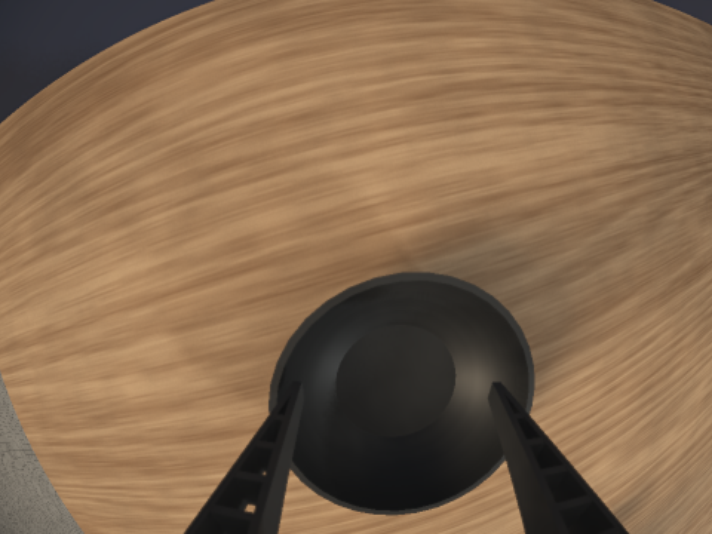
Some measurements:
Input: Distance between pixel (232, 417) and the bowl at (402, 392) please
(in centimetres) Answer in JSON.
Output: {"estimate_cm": 8.6}
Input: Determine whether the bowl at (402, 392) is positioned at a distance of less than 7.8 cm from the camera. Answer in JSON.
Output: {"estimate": false}
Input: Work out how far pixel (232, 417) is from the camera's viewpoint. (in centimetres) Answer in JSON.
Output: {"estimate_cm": 15.3}
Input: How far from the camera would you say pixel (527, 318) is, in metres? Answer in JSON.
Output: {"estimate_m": 0.161}
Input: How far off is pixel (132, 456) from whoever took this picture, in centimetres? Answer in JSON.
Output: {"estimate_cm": 15.0}
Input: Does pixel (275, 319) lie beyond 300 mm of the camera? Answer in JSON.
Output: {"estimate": false}
